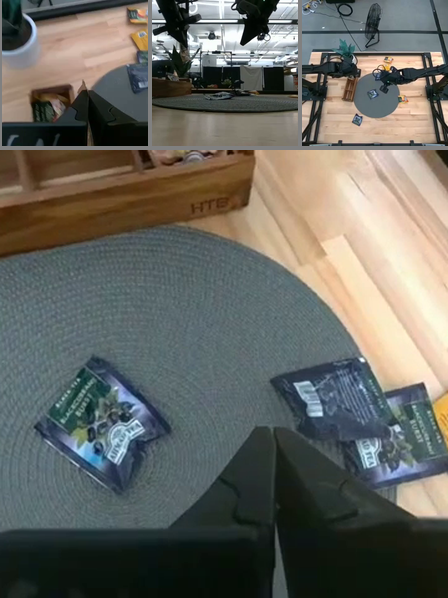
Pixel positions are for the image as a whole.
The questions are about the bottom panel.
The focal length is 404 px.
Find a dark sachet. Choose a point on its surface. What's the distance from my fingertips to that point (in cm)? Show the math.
Where the fingertips would meet: at (273, 445), depth ≈ 10.9 cm
Dark sachet: at (102, 424), depth ≈ 26.1 cm
Ahead = object depth - fingertip depth = 26.1 - 10.9 = 15.2 cm
Right of the fingertips ≈ -9.6 cm
Down from the fingertips ≈ 1.3 cm
Straight-line distance = sqrt(ahead^2 + right^2 + down^2) = sqrt(15.2^2 + (-9.6)^2 + 1.3^2) = 18.0 cm
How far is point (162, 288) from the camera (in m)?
0.308
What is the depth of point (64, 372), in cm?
28.1
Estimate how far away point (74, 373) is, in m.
0.282
